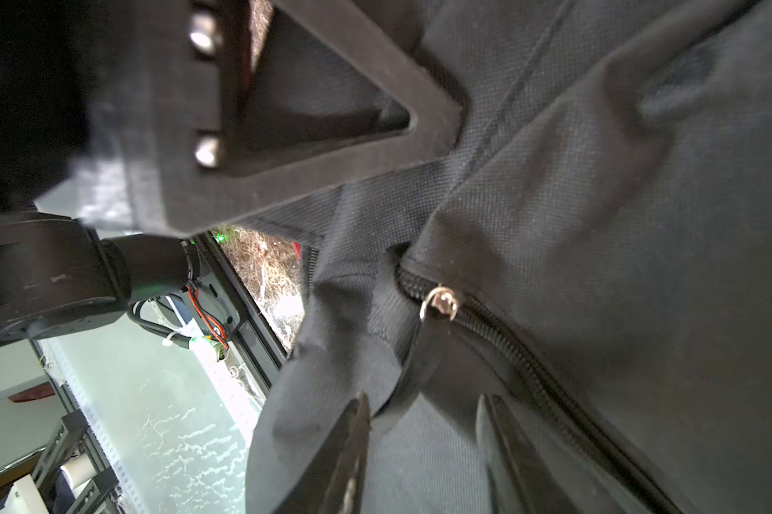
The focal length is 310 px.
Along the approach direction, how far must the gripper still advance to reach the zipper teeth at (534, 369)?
1.1 cm

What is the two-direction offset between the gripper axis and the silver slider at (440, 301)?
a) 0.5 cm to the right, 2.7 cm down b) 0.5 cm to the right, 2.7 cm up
b)

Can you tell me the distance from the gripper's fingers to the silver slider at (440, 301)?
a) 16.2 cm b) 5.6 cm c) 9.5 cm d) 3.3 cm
d)

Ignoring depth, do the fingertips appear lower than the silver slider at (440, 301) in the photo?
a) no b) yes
b)

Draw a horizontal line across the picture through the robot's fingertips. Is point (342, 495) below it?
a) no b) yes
b)

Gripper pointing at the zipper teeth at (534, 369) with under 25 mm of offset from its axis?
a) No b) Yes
a)

